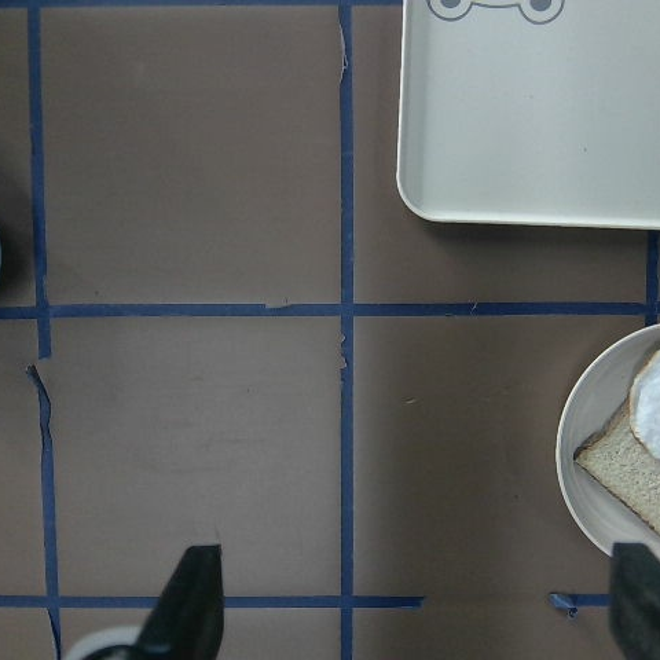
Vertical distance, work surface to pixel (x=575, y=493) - 1.9 cm
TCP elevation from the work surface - 35.0 cm
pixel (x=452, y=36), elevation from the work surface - 0.0 cm
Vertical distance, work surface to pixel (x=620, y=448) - 2.0 cm
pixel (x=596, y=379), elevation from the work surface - 1.7 cm
